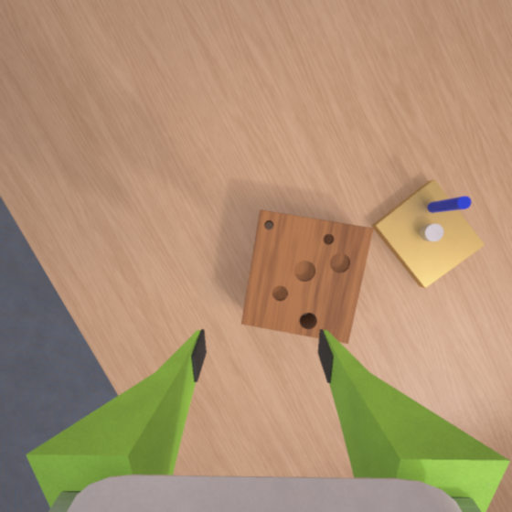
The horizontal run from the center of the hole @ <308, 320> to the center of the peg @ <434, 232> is 13.4 cm.
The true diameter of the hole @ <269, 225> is 0.8 cm.
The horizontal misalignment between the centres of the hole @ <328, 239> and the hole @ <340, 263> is 2.2 cm.
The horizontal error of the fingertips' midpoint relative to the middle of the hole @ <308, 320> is 4.0 cm.
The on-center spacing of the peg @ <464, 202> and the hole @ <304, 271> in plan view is 12.9 cm.
